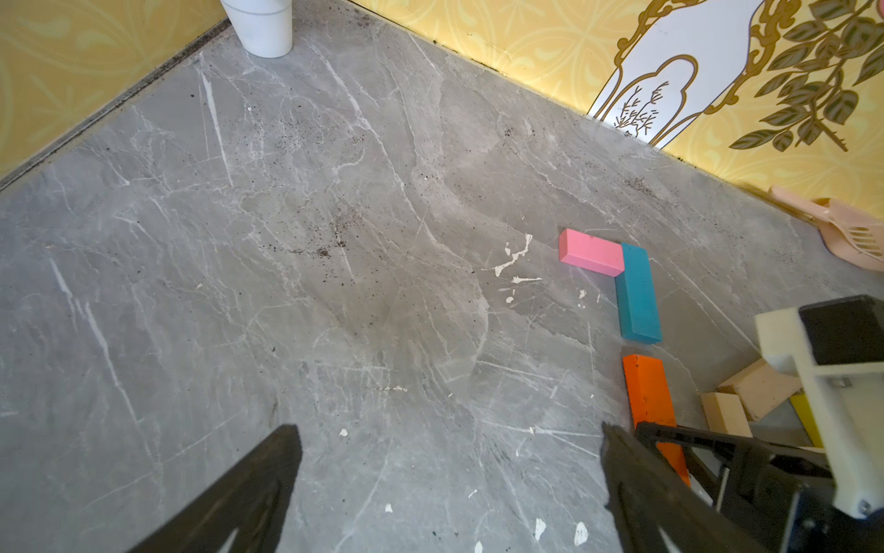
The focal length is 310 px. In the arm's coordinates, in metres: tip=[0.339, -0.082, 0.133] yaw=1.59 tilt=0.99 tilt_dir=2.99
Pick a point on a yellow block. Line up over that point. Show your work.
Yellow block: pixel (806, 417)
Spot straight below the gripper: (398, 446)
Offset right in the image: about 0.365 m
Offset up in the image: about 0.019 m
Image right, in the arm's axes = (cos(yaw), sin(yaw)) = (cos(1.59), sin(1.59)) = (-0.019, 1.000)
Image up, in the arm's axes = (-sin(yaw), cos(yaw)) = (-1.000, -0.019)
Move = offset right * image right + offset up * image up = 0.365 * (-0.019, 1.000) + 0.019 * (-1.000, -0.019) = (-0.026, 0.365) m
New position = tip + move = (0.339, -0.082) + (-0.026, 0.365) = (0.313, 0.283) m
Length of the move = sqrt((-0.026)^2 + 0.365^2) = 0.366 m
Lined up before the move (within 0.02 m)? 0.366 >= 0.02, so no
